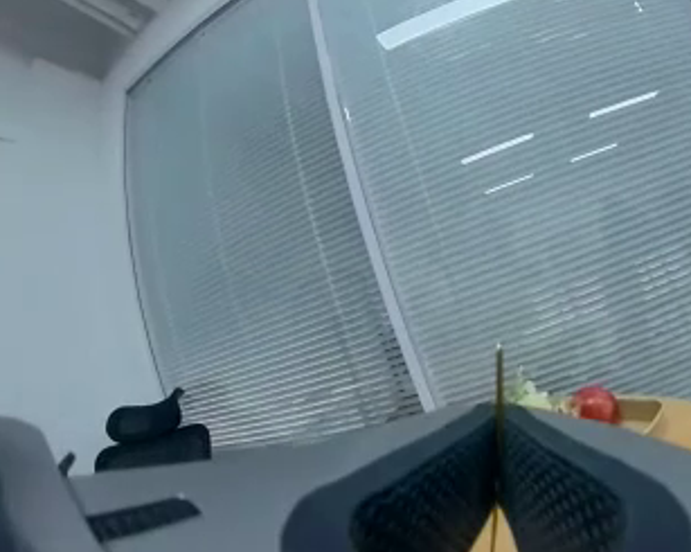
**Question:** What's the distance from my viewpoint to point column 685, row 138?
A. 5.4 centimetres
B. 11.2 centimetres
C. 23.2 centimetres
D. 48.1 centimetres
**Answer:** D

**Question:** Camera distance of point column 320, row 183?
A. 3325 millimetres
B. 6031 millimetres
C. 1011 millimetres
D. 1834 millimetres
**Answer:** C

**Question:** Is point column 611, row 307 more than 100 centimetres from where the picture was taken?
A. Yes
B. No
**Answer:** B

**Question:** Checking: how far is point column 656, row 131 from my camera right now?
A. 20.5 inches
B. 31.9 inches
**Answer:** A

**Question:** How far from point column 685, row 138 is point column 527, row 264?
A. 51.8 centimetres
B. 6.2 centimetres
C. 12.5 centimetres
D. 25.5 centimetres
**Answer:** A

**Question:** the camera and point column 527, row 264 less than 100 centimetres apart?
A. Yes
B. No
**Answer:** A

